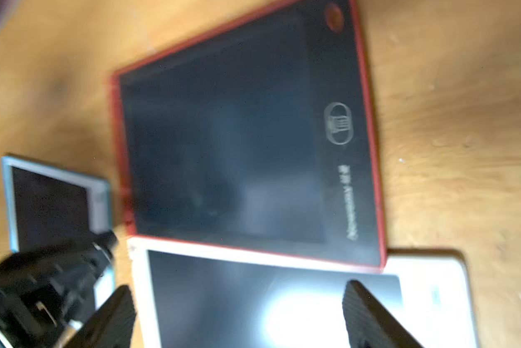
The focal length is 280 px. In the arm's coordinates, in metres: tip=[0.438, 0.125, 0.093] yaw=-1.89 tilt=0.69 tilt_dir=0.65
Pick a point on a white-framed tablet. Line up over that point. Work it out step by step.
White-framed tablet: at (244, 325)
Going straight down, the gripper lands at: (308, 222)
Error right in the picture ≈ -0.044 m
Error up in the picture ≈ -0.081 m
Picture right, in the arm's axes = (cos(yaw), sin(yaw)) = (cos(-1.89), sin(-1.89)) = (-0.314, -0.949)
Picture up, in the arm's axes = (-sin(yaw), cos(yaw)) = (0.949, -0.314)
Move = error right * picture right + error up * picture up = -0.044 * (-0.314, -0.949) + (-0.081) * (0.949, -0.314) = (-0.063, 0.067) m
New position = tip + move = (0.438, 0.125) + (-0.063, 0.067) = (0.375, 0.192) m
Distance to move = sqrt((-0.063)^2 + 0.067^2) = 0.092 m
Lined up to begin with (within 0.02 m)? 0.092 >= 0.02, so no
